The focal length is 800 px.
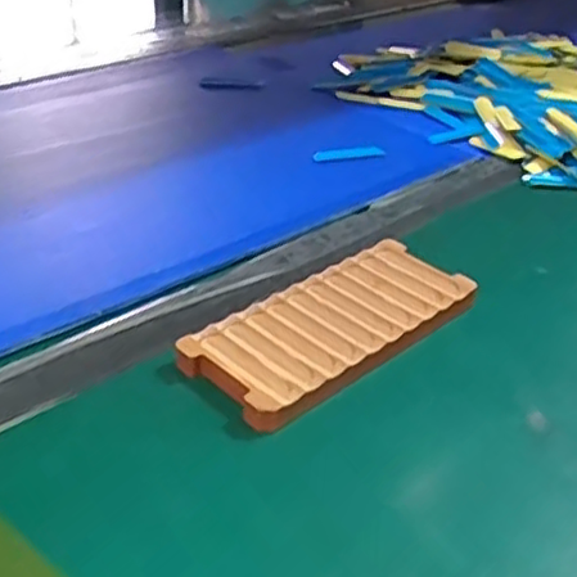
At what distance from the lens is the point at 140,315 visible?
474 mm

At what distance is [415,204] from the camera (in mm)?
614

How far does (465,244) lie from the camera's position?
562 millimetres

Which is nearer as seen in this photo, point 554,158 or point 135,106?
point 554,158

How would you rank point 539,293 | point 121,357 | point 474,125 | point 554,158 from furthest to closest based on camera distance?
point 474,125 → point 554,158 → point 539,293 → point 121,357

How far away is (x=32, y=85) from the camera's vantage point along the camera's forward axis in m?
0.809

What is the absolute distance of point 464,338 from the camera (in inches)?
18.60

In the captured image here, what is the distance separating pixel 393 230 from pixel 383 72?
318 millimetres

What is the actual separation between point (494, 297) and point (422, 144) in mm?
248

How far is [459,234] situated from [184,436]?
0.272 meters

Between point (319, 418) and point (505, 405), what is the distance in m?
0.105

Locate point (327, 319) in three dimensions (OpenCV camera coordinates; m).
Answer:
(0.022, 0.018, 0.459)

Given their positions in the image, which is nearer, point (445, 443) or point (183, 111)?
point (445, 443)

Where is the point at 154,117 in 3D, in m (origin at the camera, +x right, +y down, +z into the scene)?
(-0.132, -0.170, 0.800)

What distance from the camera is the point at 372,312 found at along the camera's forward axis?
0.467 metres

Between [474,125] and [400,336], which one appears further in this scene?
[474,125]

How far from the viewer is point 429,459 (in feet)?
1.261

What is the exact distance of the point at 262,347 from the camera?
1.425 feet

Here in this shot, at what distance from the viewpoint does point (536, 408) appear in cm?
42.3

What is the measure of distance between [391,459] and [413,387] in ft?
0.161

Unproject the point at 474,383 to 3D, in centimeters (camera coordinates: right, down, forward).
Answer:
(10.3, 5.3, 43.7)

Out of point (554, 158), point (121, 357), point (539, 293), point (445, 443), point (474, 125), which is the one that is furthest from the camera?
point (474, 125)

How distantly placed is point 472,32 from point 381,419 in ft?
3.101
